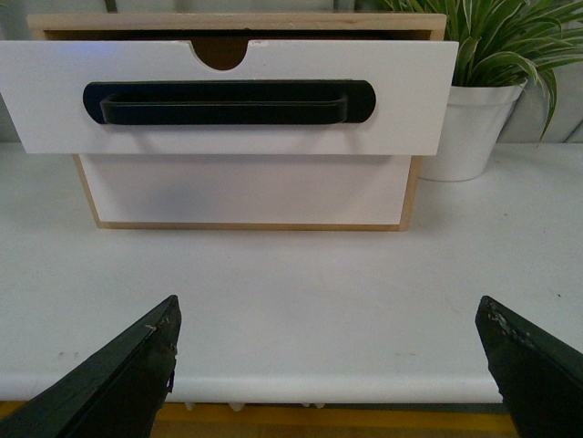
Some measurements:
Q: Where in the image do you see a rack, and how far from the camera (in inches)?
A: Not in frame
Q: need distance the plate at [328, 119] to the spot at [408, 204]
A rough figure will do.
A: Not in view
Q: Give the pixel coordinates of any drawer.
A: [229, 96]
